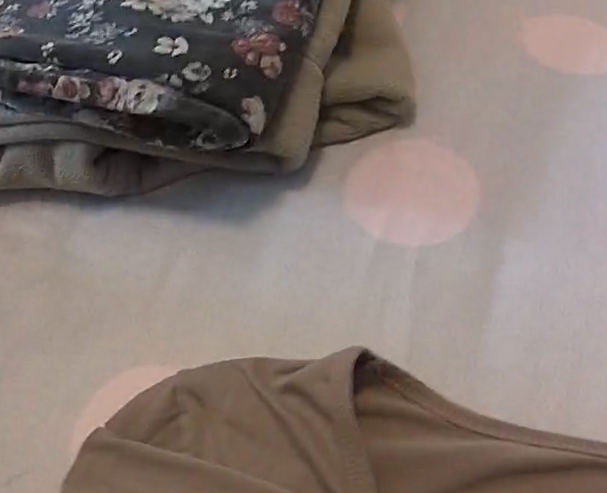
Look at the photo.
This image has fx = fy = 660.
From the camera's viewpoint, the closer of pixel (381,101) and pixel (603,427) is pixel (603,427).
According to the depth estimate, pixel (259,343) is 29.2 cm from the camera.
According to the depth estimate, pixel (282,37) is 33.6 cm from the camera.
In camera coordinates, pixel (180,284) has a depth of 32.4 cm.
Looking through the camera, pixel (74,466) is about 25.6 cm away.
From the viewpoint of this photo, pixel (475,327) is 28.0 cm away.
